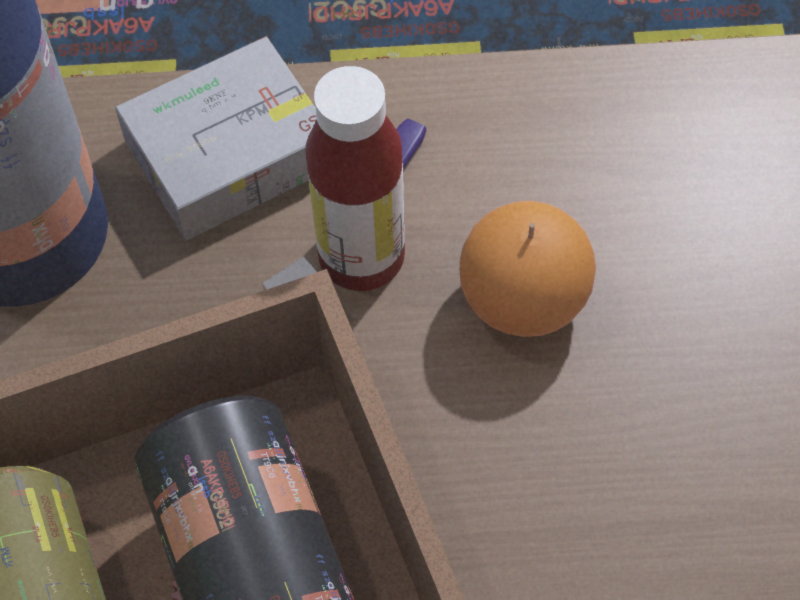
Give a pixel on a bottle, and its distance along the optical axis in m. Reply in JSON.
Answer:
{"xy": [356, 181], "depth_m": 0.688}

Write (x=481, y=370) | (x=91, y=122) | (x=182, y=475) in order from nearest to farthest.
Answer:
(x=182, y=475)
(x=481, y=370)
(x=91, y=122)

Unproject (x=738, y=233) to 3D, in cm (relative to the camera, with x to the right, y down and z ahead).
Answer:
(16.9, -3.3, 78.5)

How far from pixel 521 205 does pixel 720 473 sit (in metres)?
0.154

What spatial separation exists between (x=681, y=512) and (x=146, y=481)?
0.795ft

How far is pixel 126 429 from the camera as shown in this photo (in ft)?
2.401

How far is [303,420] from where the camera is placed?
2.417 feet

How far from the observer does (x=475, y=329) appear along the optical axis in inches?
29.98

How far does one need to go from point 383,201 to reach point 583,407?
13.8cm

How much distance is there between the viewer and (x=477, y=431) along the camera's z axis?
73.6 centimetres

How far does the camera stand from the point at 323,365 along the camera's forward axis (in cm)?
75.0

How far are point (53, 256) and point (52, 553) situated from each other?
16.5 cm

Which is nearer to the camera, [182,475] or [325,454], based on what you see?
[182,475]

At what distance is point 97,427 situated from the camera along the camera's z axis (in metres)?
0.720

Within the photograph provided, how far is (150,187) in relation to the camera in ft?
2.637

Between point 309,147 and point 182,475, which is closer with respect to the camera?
point 182,475

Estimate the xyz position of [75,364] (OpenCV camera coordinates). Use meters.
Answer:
(-0.139, 0.028, 0.672)

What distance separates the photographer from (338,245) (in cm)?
73.8
